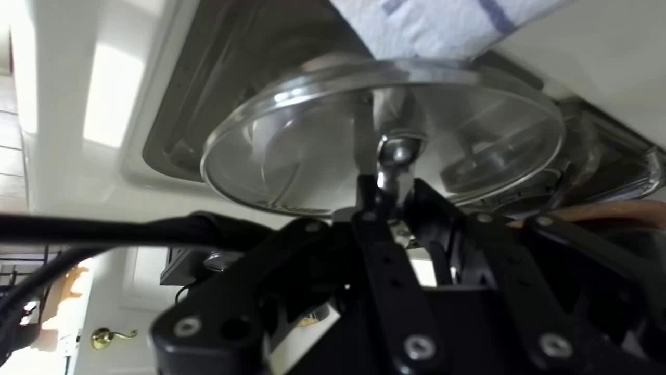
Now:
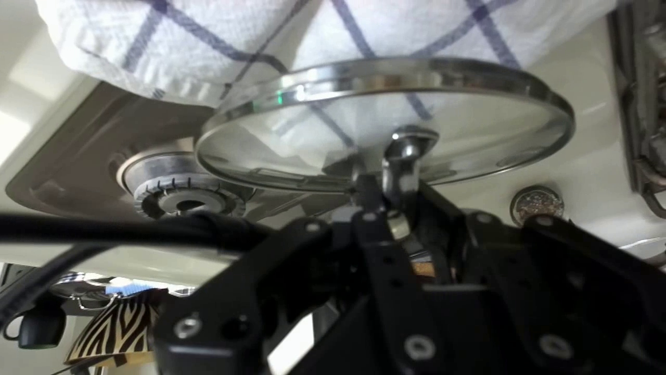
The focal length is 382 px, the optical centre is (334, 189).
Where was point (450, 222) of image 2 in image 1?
on the gripper
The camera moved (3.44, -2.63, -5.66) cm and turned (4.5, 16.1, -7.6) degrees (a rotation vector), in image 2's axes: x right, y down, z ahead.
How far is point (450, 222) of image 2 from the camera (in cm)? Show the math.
Same point in image 1: it moves with the camera, so can't triangulate
Estimated depth ~ 13.5 cm
